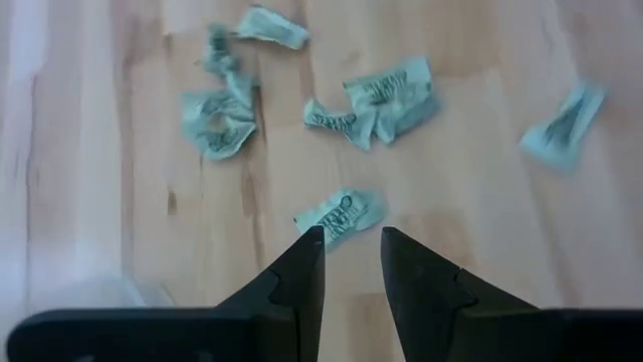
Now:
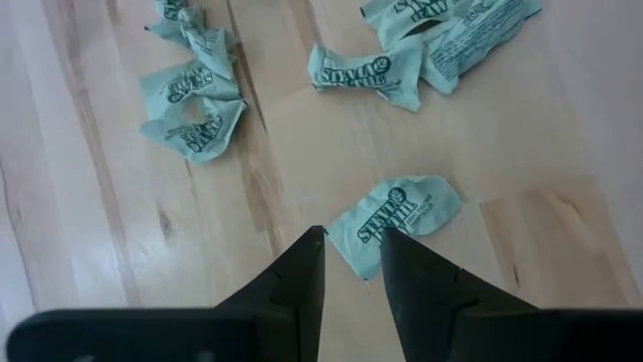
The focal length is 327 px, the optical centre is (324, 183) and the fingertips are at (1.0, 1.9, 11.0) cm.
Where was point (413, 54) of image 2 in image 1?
[370, 116]
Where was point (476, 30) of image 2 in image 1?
[407, 111]
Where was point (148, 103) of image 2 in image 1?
[185, 111]
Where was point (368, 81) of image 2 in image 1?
[340, 127]
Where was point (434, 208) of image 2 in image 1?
[369, 213]
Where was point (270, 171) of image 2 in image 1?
[263, 174]
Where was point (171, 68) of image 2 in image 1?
[207, 92]
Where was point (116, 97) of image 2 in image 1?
[155, 102]
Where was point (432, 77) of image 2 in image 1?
[380, 132]
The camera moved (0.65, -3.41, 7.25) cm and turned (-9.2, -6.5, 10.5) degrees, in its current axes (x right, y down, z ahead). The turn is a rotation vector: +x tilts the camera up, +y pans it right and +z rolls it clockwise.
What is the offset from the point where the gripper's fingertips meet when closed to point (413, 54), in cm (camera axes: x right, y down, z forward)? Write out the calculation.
In image 1: (370, 116)
Lens distortion: small
With the camera's turn undone = (370, 116) rotated by (9.2, 6.5, -10.5) degrees = (393, 46)
Parallax in x = 393 - 413 = -20 px
Pixels from centre = 393 - 324 = 69 px
Depth = (focal length * move right - pixels from centre * move ahead) / parallax = (327 * 0.65 - 69 * 7.25) / (-20) = (212.55 - 500.25) / (-20) = -287.7 / (-20) = 14.4 cm
Right of the camera = (x - centre x) * depth / focal length = (413 - 324) * 14.4 / 327 = 3.9 cm
Down from the camera = (y - centre y) * depth / focal length = (54 - 183) * 14.4 / 327 = -5.7 cm
From the fingertips = (right, down, depth) - fingertips = (3.9, -5.7, 14.4) - (1.0, 1.9, 11.0) = (2.9, -7.6, 3.4) cm
Between the fingers? no
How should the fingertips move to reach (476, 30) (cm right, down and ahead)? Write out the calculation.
In image 1: (407, 111)
Lens distortion: small
With the camera's turn undone = (407, 111) rotated by (9.2, 6.5, -10.5) degrees = (432, 31)
Parallax in x = 432 - 476 = -44 px
Pixels from centre = 432 - 324 = 108 px
Depth = (focal length * move right - pixels from centre * move ahead) / parallax = (327 * 0.65 - 108 * 7.25) / (-44) = (212.55 - 783) / (-44) = -570.45 / (-44) = 13.0 cm
Right of the camera = (x - centre x) * depth / focal length = (476 - 324) * 13.0 / 327 = 6.0 cm
Down from the camera = (y - centre y) * depth / focal length = (30 - 183) * 13.0 / 327 = -6.1 cm
From the fingertips = (right, down, depth) - fingertips = (6.0, -6.1, 13.0) - (1.0, 1.9, 11.0) = (5.0, -8.0, 2.0) cm
Between the fingers? no
